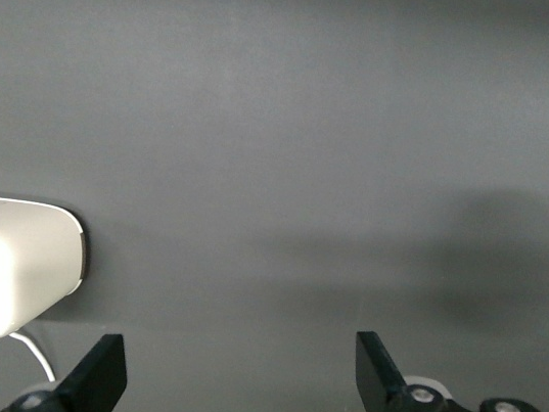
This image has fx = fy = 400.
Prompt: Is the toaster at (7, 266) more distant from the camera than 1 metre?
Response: No

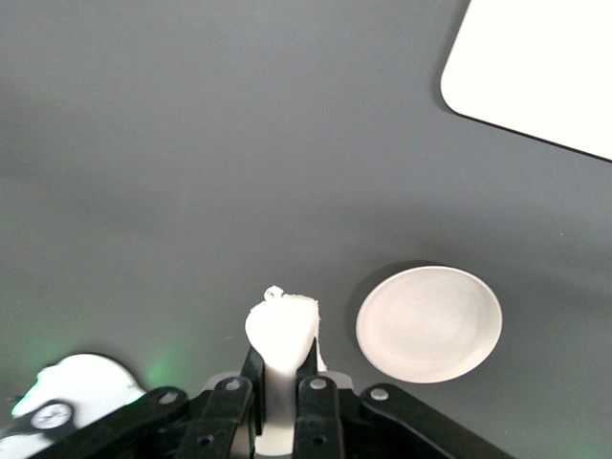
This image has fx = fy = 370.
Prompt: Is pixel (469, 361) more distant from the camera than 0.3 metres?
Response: Yes

